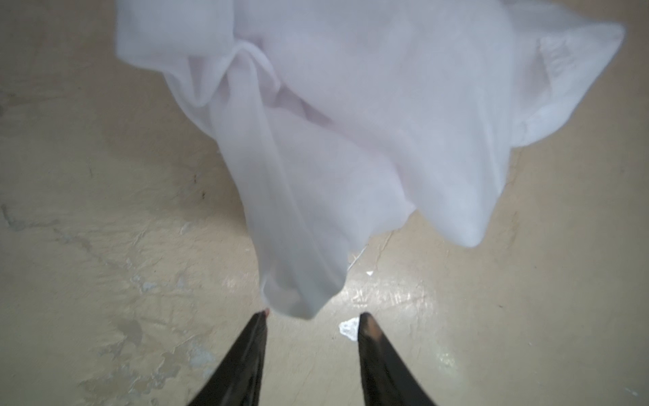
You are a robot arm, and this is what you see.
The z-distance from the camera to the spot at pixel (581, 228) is 183 mm.
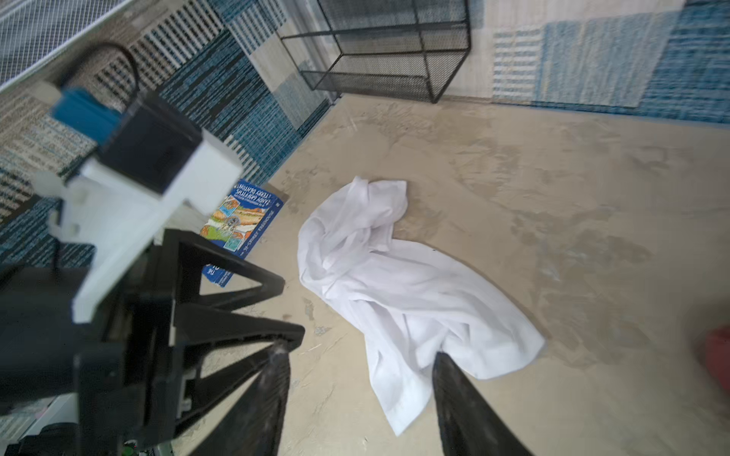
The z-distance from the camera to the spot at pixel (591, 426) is 220 mm.
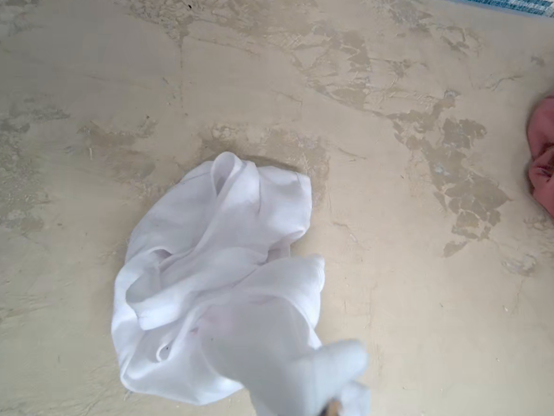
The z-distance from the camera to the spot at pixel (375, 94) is 386 mm.
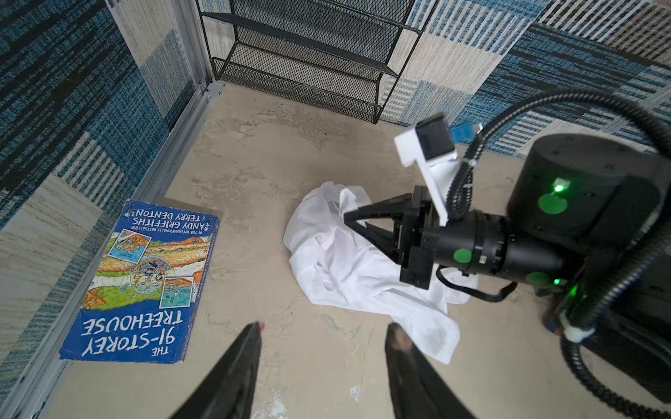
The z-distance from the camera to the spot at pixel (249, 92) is 565 mm.
